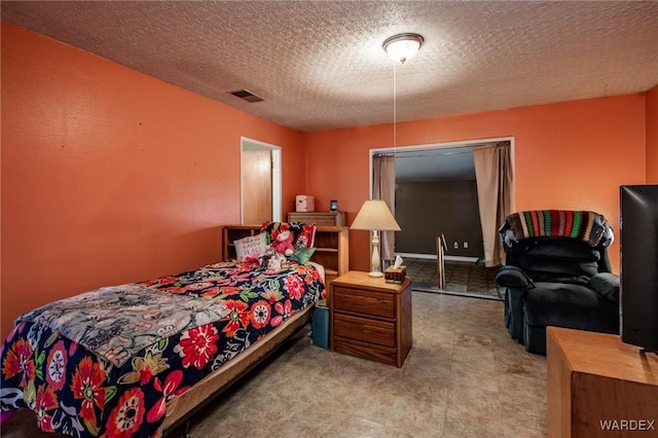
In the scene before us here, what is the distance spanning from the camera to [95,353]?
122 cm

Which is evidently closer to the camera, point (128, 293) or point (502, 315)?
point (128, 293)

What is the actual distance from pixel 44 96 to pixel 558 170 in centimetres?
503

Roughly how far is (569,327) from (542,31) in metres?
2.23

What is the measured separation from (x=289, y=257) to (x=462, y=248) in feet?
15.6

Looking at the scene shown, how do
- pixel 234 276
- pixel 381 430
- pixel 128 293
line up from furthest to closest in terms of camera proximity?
pixel 234 276 → pixel 128 293 → pixel 381 430

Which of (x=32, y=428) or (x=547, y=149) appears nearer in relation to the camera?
(x=32, y=428)

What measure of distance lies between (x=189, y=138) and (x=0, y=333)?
2103 mm

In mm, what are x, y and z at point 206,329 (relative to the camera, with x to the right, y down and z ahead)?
(-652, 587, 1565)

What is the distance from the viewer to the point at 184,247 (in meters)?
3.08

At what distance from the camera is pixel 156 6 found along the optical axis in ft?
5.88

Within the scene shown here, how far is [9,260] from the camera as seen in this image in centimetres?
193

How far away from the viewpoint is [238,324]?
1.78 m

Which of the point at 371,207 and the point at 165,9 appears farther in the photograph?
the point at 371,207

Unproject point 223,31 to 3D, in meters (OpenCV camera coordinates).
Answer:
(-0.73, -1.31, 2.05)

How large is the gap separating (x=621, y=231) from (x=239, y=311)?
1.80 metres

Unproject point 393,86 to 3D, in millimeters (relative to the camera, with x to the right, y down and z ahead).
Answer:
(670, -1377, 3072)

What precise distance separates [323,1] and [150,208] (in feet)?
7.39

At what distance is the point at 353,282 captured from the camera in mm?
2465

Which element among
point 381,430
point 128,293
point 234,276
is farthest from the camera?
point 234,276

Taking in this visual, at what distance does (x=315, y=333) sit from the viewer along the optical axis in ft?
8.62

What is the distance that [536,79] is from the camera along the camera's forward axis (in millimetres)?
2896

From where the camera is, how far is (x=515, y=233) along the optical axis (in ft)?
9.69
